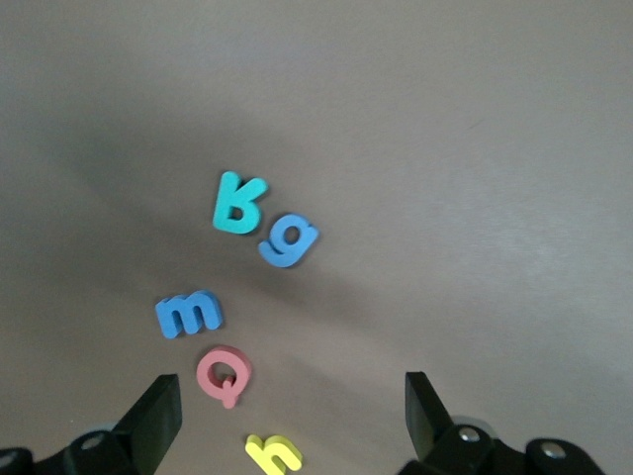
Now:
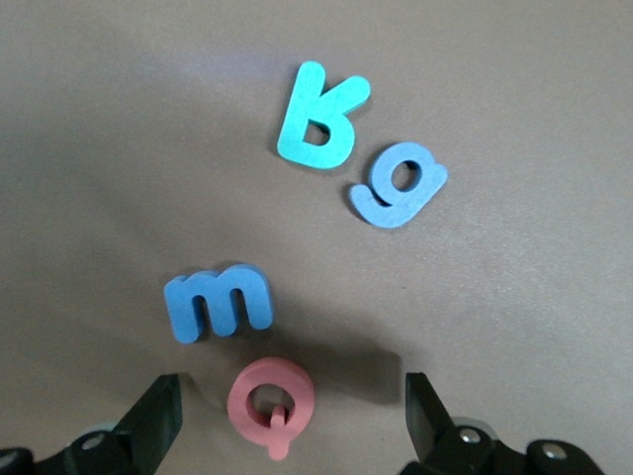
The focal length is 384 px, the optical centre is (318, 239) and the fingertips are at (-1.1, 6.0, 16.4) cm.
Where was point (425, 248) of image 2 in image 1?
[310, 277]
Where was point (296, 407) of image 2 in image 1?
[237, 375]
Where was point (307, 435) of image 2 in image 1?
[246, 391]
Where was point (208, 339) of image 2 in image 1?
[182, 336]
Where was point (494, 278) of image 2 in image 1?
[359, 294]
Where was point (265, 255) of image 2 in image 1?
[214, 284]
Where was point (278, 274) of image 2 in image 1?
[222, 295]
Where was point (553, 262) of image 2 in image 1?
[401, 284]
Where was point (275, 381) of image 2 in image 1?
[223, 360]
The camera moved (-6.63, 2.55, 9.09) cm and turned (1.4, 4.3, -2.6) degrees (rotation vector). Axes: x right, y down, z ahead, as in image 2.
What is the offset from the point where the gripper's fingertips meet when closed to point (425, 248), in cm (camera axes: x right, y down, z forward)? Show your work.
Same point in image 1: (310, 277)
Lens distortion: small
With the camera's turn undone = (310, 277) rotated by (-1.4, -4.3, 2.6) degrees = (279, 286)
Parallax in x = 279 - 425 = -146 px
Pixels from centre = 279 - 318 = -39 px
Depth = (focal length × move right - pixels from centre × move ahead) / parallax = (384 × (-6.63) - (-39) × 9.09) / (-146) = (-2545.92 - (-354.51)) / (-146) = -2191.41 / (-146) = 15.0 cm
Right of the camera = (x - centre x) × depth / focal length = (425 - 318) × 15.0 / 384 = 4.2 cm
Down from the camera = (y - centre y) × depth / focal length = (248 - 239) × 15.0 / 384 = 0.4 cm
From the fingertips = (right, down, depth) - fingertips = (4.2, 0.4, 15.0) - (-1.1, 6.0, 16.4) = (5.3, -5.6, -1.4) cm
Between the fingers? no
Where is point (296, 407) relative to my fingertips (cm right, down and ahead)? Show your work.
Same point in image 1: (237, 375)
Lens distortion: small
With the camera's turn undone = (237, 375) rotated by (-1.4, -4.3, 2.6) degrees = (199, 384)
Parallax in x = 199 - 296 = -97 px
Pixels from centre = 199 - 318 = -119 px
Depth = (focal length × move right - pixels from centre × move ahead) / parallax = (384 × (-6.63) - (-119) × 9.09) / (-97) = (-2545.92 - (-1081.71)) / (-97) = -1464.21 / (-97) = 15.1 cm
Right of the camera = (x - centre x) × depth / focal length = (296 - 318) × 15.1 / 384 = -0.9 cm
Down from the camera = (y - centre y) × depth / focal length = (407 - 239) × 15.1 / 384 = 6.6 cm
From the fingertips = (right, down, depth) - fingertips = (-0.9, 6.6, 15.1) - (-1.1, 6.0, 16.4) = (0.2, 0.6, -1.3) cm
Between the fingers? yes
